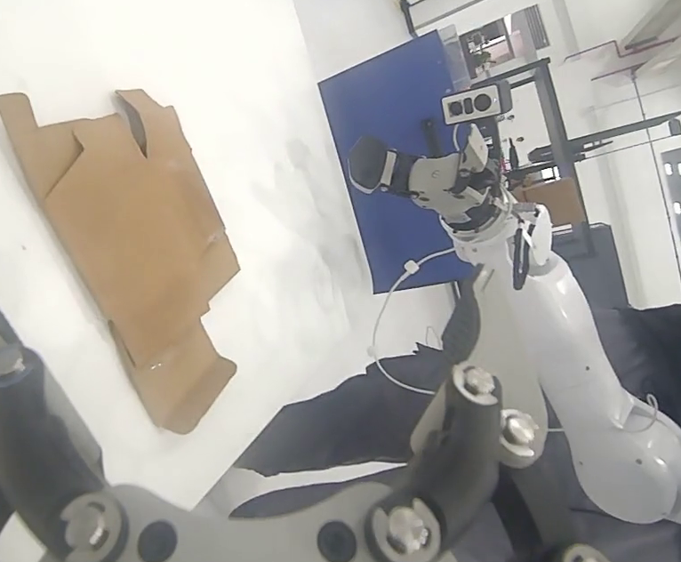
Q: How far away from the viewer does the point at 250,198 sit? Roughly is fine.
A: 43 cm
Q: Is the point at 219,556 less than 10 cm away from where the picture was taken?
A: yes
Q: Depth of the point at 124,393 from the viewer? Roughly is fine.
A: 25 cm
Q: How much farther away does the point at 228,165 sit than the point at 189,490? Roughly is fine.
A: 12 cm
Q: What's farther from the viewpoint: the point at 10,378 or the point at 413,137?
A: the point at 413,137
